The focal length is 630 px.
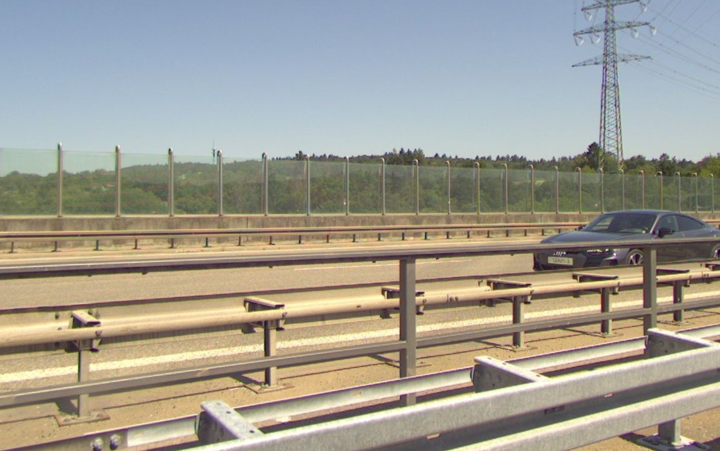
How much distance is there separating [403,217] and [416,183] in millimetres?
1757

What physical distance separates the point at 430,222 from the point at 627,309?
2127cm

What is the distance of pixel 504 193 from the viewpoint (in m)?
34.0

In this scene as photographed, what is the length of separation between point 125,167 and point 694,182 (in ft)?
125

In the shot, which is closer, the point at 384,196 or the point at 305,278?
the point at 305,278

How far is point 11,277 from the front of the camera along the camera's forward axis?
30.8 ft

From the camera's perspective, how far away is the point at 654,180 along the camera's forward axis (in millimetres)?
42121

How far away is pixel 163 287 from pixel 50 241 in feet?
7.19

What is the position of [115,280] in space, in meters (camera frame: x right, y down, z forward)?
(-4.63, 1.01, 11.79)

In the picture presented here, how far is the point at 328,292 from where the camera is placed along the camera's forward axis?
417 inches

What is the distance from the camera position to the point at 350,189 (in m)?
28.3

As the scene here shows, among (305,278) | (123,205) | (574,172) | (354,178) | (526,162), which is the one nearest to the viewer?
(305,278)

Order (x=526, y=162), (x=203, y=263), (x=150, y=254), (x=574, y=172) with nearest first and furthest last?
(x=203, y=263)
(x=150, y=254)
(x=526, y=162)
(x=574, y=172)

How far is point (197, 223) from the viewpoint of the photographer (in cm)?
2419

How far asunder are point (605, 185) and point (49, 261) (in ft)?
116

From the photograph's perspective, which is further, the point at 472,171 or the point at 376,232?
the point at 472,171

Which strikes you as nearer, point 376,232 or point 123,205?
point 123,205

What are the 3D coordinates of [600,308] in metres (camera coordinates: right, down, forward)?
(3.07, 1.02, 8.47)

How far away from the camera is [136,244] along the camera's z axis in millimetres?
21618

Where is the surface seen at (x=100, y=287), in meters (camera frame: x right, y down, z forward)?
(-4.65, 1.06, 11.12)

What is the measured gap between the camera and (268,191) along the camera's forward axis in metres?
26.0

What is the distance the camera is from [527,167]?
35.3m

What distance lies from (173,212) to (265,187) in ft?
13.9
